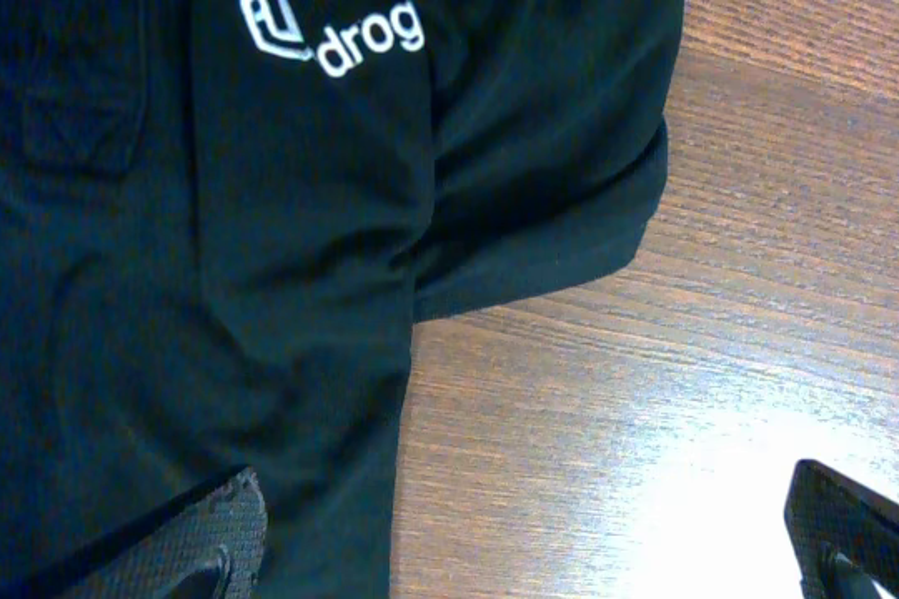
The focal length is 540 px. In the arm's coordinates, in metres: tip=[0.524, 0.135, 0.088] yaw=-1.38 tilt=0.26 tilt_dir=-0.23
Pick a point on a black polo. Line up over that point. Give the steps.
Black polo: pixel (213, 250)
Spot straight below the gripper: (496, 340)
Error right in the picture ≈ -0.079 m
Error up in the picture ≈ 0.034 m
Picture right, in the arm's axes = (cos(yaw), sin(yaw)) = (cos(-1.38), sin(-1.38)) = (0.190, -0.982)
Picture up, in the arm's axes = (-sin(yaw), cos(yaw)) = (0.982, 0.190)
Move = error right * picture right + error up * picture up = -0.079 * (0.190, -0.982) + 0.034 * (0.982, 0.190) = (0.018, 0.084) m
Target = tip + move = (0.524, 0.135) + (0.018, 0.084) = (0.542, 0.219) m
Distance to move = sqrt(0.018^2 + 0.084^2) = 0.086 m
Lined up before moving (within 0.02 m)? 0.086 >= 0.02, so no
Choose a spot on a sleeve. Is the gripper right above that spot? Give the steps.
Sleeve: pixel (545, 183)
Spot straight below the gripper: (496, 340)
Error right in the picture ≈ 0.014 m
Error up in the picture ≈ 0.052 m
Picture right, in the arm's axes = (cos(yaw), sin(yaw)) = (cos(-1.38), sin(-1.38)) = (0.190, -0.982)
Picture up, in the arm's axes = (-sin(yaw), cos(yaw)) = (0.982, 0.190)
Move = error right * picture right + error up * picture up = 0.014 * (0.190, -0.982) + 0.052 * (0.982, 0.190) = (0.054, -0.004) m
Target = tip + move = (0.524, 0.135) + (0.054, -0.004) = (0.578, 0.131) m
Distance to move = sqrt(0.054^2 + (-0.004)^2) = 0.054 m
Lined up (within 0.02 m)? 0.054 >= 0.02, so no
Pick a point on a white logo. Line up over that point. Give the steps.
White logo: pixel (335, 39)
Spot straight below the gripper: (496, 340)
Error right in the picture ≈ -0.043 m
Error up in the picture ≈ 0.090 m
Picture right, in the arm's axes = (cos(yaw), sin(yaw)) = (cos(-1.38), sin(-1.38)) = (0.190, -0.982)
Picture up, in the arm's axes = (-sin(yaw), cos(yaw)) = (0.982, 0.190)
Move = error right * picture right + error up * picture up = -0.043 * (0.190, -0.982) + 0.090 * (0.982, 0.190) = (0.080, 0.059) m
Target = tip + move = (0.524, 0.135) + (0.080, 0.059) = (0.604, 0.194) m
Distance to move = sqrt(0.080^2 + 0.059^2) = 0.099 m
Lined up before moving (within 0.02 m)? 0.099 >= 0.02, so no
